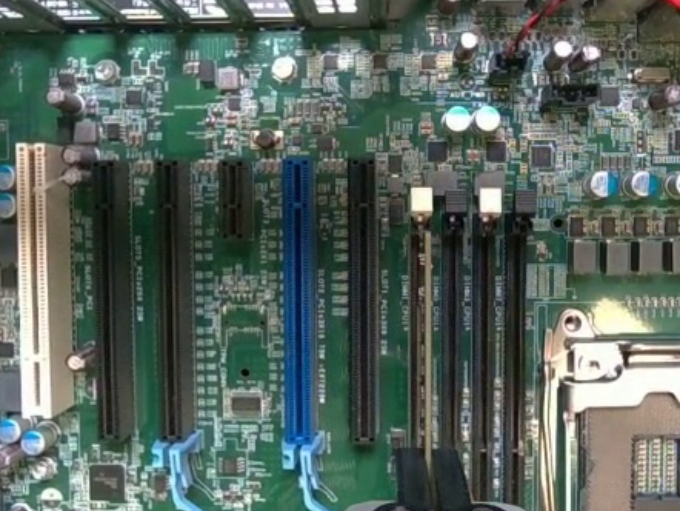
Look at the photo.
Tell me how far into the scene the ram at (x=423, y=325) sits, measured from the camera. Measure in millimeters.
Maybe 196 millimeters.
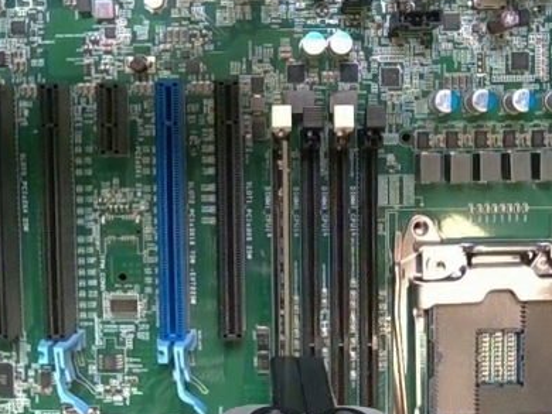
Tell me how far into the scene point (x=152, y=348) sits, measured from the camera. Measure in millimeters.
Maybe 206 millimeters.
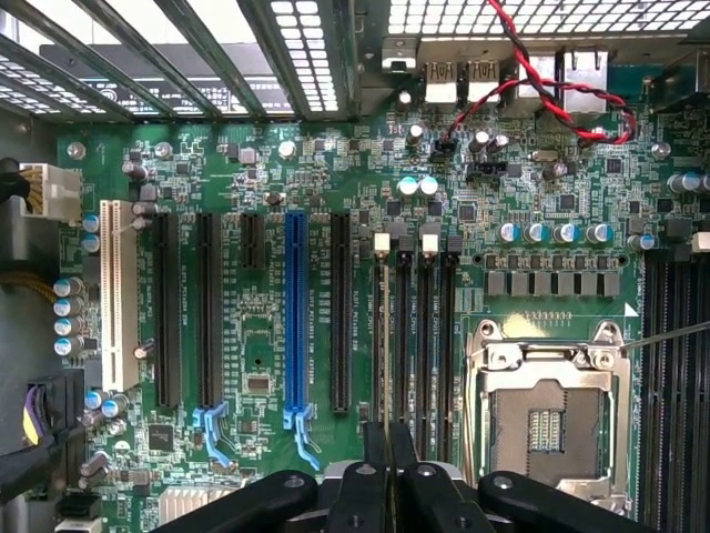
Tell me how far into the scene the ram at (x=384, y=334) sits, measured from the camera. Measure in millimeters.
Maybe 191 millimeters.
